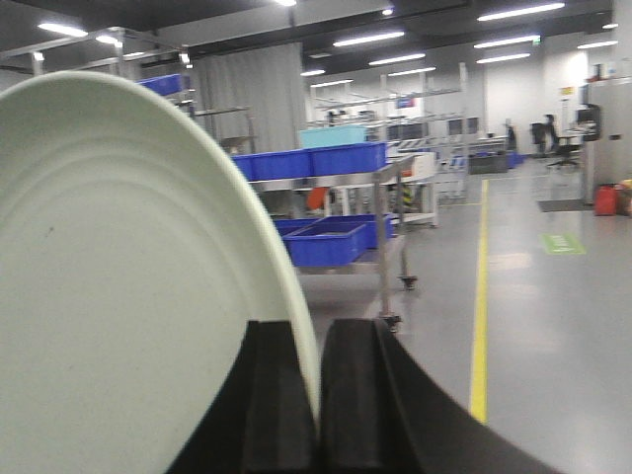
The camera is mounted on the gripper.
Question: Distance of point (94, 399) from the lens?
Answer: 167 millimetres

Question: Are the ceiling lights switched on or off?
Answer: The ceiling lights are switched on.

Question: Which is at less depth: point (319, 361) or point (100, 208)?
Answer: point (319, 361)

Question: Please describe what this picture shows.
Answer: The picture shows a large, pale, round-edged object close to the camera and dark gripper parts at the bottom, with an industrial interior behind them containing metal racks, blue bins and a grey floor marked with a yellow line.

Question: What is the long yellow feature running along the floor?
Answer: A floor marking line

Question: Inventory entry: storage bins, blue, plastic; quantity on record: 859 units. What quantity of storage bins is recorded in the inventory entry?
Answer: The recorded quantity is 859 units.

